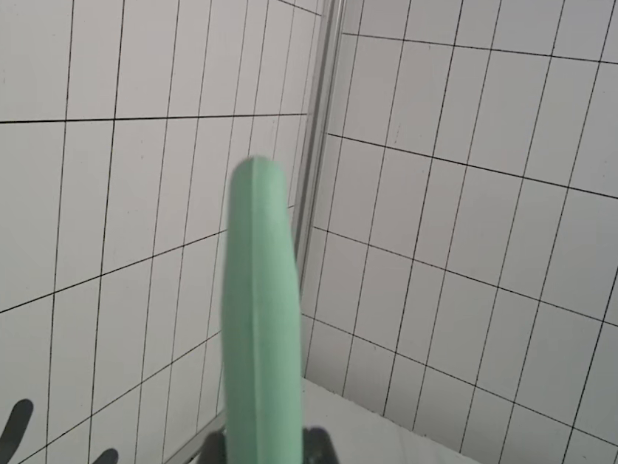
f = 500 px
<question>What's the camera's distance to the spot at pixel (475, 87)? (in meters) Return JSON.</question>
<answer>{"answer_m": 0.754}</answer>
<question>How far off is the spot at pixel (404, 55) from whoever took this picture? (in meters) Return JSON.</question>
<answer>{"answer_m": 0.784}</answer>
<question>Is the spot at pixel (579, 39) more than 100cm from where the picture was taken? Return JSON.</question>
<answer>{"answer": false}</answer>
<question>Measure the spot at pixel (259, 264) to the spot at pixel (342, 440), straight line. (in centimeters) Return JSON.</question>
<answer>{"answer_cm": 79.5}</answer>
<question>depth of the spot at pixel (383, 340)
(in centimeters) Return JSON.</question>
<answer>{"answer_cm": 90.4}</answer>
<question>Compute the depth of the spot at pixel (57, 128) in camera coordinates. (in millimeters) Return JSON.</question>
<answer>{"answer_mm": 426}</answer>
